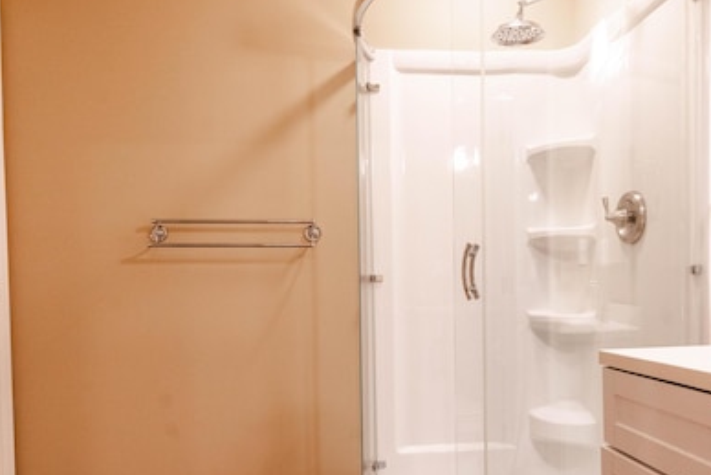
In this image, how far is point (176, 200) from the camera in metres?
2.31

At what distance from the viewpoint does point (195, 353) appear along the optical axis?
7.42 ft

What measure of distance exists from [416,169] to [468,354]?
78 centimetres

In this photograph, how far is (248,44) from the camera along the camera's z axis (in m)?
2.35

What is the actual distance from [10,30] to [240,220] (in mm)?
1107

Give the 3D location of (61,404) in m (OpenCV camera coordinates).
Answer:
(-1.13, 0.65, 2.22)

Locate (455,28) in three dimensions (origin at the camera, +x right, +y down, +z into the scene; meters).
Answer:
(0.35, -0.71, 2.00)

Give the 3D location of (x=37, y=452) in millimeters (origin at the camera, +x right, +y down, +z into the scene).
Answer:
(-1221, 830, 2198)

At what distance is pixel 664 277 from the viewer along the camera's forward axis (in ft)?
5.26

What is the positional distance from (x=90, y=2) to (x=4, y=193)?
798 mm

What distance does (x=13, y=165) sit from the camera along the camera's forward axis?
2.27 metres

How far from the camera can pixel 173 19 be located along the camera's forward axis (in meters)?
2.35

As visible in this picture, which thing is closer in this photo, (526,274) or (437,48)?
(526,274)

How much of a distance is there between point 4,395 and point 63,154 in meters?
0.92

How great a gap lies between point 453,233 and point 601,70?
0.70m

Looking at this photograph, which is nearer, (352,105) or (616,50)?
(616,50)

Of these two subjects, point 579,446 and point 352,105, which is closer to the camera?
point 579,446

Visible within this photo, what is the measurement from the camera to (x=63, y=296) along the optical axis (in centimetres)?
225

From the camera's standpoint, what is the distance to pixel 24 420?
2.20m

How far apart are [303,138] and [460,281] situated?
34.3 inches

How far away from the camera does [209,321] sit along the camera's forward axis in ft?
7.45
